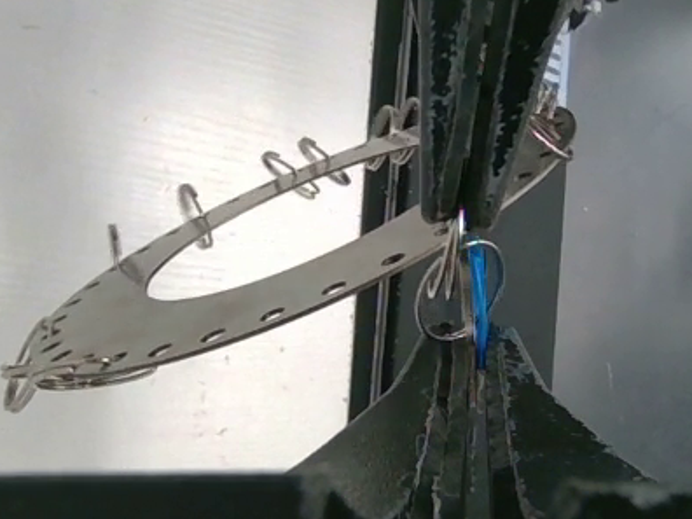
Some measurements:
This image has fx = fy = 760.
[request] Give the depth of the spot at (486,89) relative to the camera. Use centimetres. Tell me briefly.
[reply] The range from the camera to the spot at (486,89) is 10.1 centimetres.
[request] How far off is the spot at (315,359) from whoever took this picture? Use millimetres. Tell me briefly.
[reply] The spot at (315,359) lies at roughly 412 millimetres from the camera.
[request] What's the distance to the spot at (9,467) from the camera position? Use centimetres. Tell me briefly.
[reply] From the viewpoint of this photo, the spot at (9,467) is 34.2 centimetres away.
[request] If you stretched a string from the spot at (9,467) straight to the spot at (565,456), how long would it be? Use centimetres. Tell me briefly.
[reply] The estimated distance from the spot at (565,456) to the spot at (9,467) is 31.4 centimetres.
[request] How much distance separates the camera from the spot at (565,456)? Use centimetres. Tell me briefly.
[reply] The distance from the camera to the spot at (565,456) is 8.0 centimetres.
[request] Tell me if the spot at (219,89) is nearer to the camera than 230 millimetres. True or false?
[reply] false
